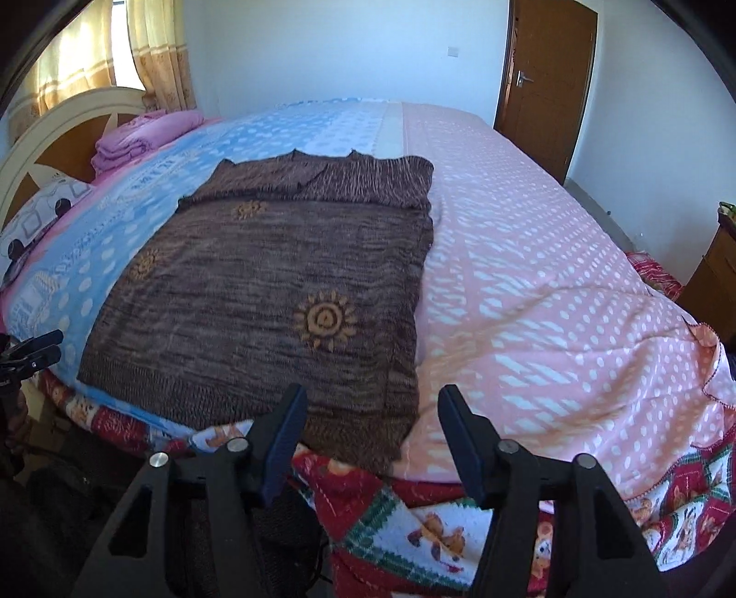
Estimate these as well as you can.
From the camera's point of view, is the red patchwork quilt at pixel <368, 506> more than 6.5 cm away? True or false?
true
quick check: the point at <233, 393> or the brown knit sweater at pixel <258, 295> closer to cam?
the point at <233, 393>
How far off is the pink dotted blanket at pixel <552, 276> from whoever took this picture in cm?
27.0 cm
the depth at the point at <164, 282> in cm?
26.6 cm
